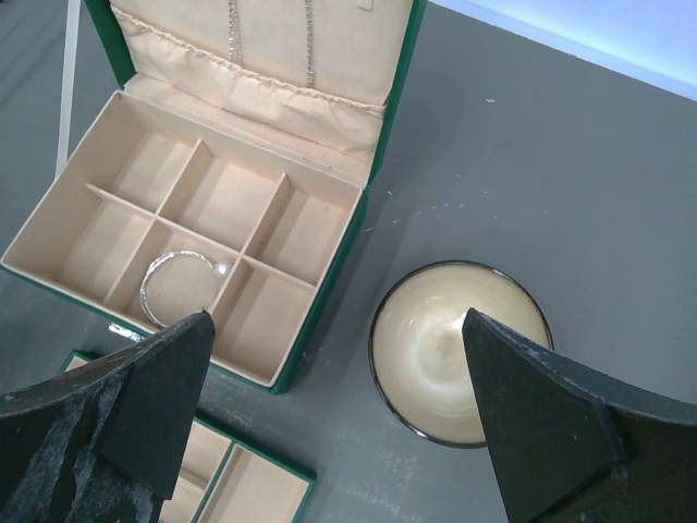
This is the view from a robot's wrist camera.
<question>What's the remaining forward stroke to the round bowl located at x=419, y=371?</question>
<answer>Around 7.5 centimetres</answer>
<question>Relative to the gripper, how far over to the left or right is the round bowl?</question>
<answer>Right by 6.1 centimetres</answer>
